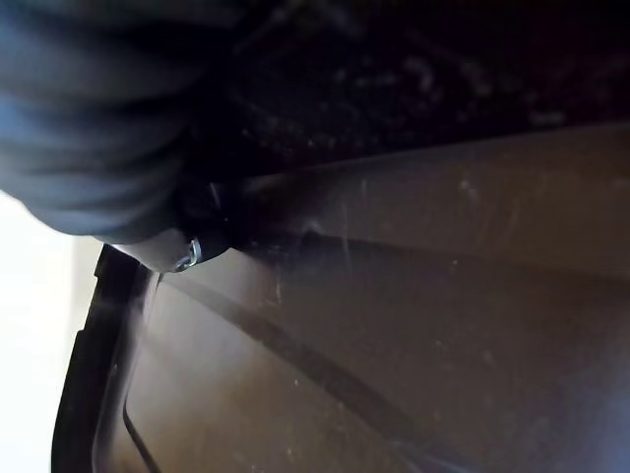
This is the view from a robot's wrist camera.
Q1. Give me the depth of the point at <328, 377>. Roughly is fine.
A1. Approx. 8 cm.

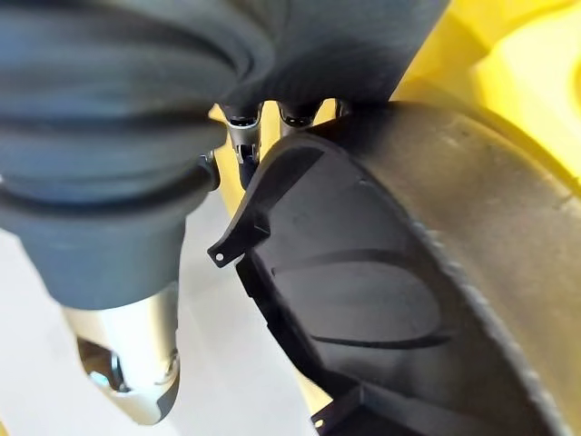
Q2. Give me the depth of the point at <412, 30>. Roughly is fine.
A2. Approx. 6 cm.

